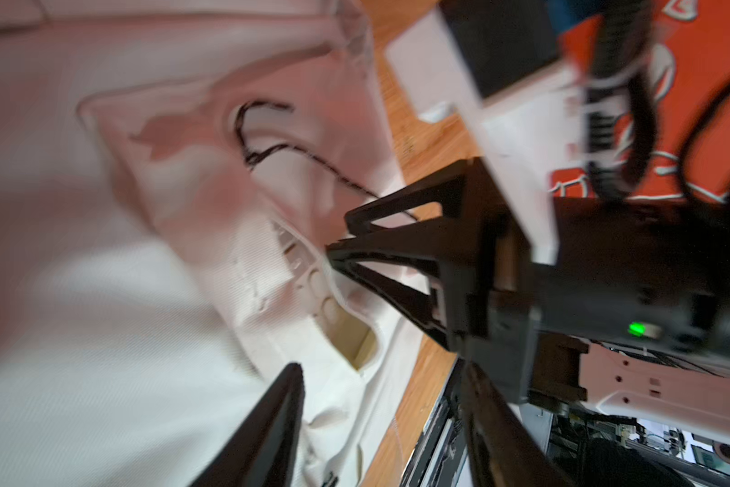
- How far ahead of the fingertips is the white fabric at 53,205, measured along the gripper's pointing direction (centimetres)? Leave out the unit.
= 4.3
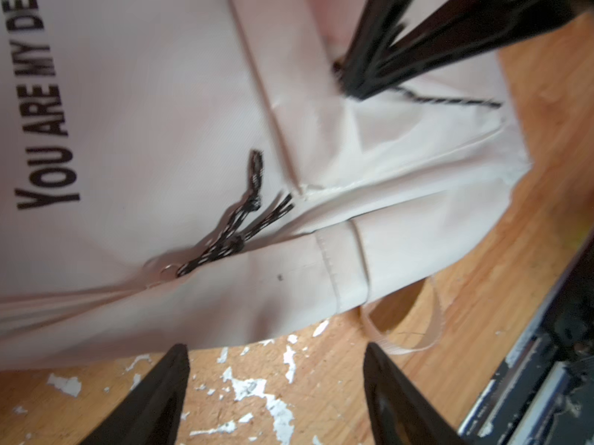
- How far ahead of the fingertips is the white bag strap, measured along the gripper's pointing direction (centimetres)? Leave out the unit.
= 8.0
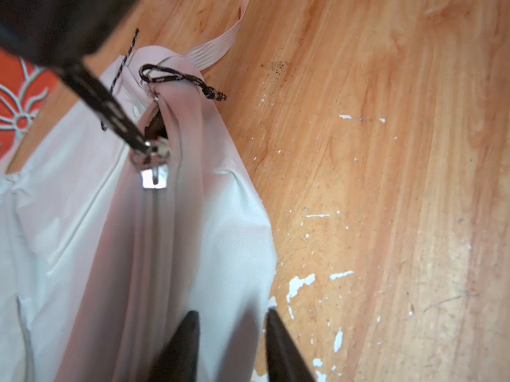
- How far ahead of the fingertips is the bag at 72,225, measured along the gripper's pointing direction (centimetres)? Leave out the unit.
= 15.8
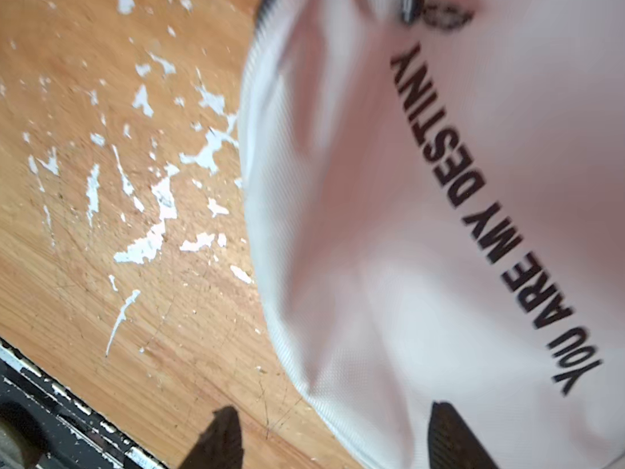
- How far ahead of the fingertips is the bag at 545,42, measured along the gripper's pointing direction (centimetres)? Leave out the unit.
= 12.4
